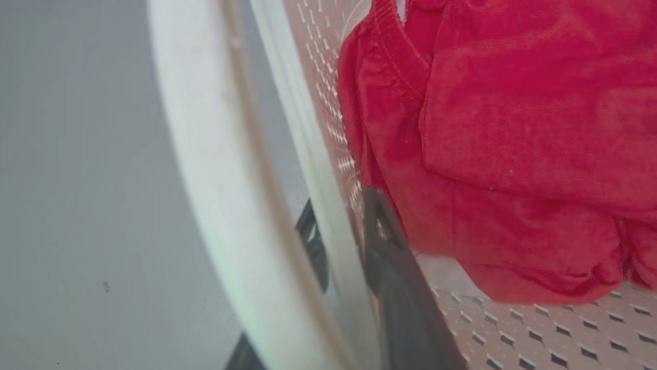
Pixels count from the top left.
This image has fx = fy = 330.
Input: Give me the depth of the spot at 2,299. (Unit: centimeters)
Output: It's 51.3 centimeters away.
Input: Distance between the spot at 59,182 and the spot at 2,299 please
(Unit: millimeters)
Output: ~198 millimeters
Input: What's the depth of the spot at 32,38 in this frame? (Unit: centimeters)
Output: Close to 51.7 centimeters.
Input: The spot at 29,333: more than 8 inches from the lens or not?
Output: Yes
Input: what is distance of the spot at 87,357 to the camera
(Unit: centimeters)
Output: It's 49.6 centimeters away.
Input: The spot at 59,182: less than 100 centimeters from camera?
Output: Yes
